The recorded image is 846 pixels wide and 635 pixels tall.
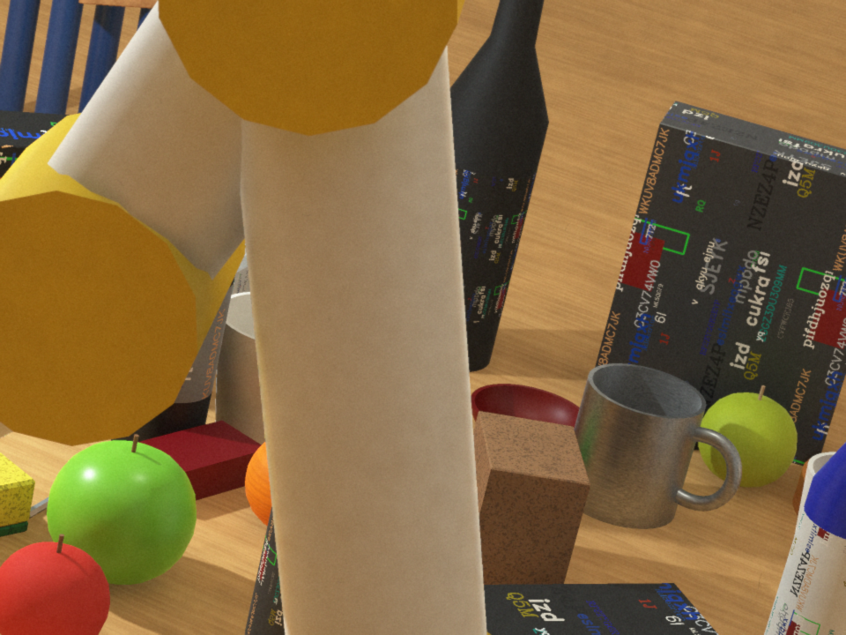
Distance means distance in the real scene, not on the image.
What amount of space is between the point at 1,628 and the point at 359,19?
550 millimetres

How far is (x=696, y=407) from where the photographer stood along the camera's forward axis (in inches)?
61.54

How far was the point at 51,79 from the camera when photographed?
6.213ft

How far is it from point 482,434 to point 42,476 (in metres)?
0.27

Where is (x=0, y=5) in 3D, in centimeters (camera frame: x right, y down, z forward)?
(-40.2, -29.6, 228.4)

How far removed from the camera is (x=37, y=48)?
2.19 meters

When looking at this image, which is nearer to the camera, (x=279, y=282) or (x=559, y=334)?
(x=279, y=282)

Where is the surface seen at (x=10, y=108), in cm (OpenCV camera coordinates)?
(-34.2, -17.3, 199.0)

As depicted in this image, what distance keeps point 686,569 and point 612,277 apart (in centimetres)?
49.2

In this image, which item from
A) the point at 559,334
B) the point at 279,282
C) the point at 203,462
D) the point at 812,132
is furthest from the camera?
the point at 812,132

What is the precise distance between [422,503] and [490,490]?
0.52 metres

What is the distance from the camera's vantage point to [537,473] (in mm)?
1403

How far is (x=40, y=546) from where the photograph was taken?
125.1cm

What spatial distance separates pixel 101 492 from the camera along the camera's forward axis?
1302mm

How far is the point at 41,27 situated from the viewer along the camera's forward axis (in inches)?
88.54

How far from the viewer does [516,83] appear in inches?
64.81

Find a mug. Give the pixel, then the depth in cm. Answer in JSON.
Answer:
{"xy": [645, 446], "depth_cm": 152.4}

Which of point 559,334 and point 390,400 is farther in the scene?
point 559,334
